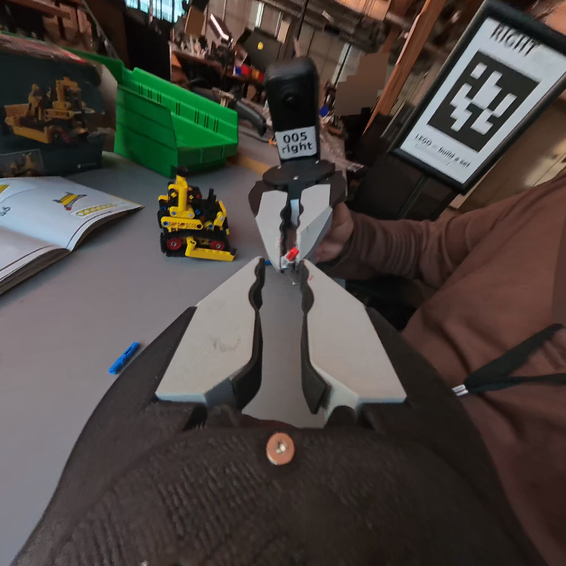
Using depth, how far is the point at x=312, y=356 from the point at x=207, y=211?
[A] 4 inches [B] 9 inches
B
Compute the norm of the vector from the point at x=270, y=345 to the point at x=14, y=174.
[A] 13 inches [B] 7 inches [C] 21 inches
A
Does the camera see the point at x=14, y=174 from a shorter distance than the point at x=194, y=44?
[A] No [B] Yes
B
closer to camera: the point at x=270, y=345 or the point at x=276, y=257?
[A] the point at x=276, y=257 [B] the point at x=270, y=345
A
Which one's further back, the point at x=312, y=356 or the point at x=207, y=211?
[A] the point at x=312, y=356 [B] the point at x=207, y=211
B
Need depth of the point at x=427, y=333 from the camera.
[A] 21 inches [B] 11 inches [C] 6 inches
B
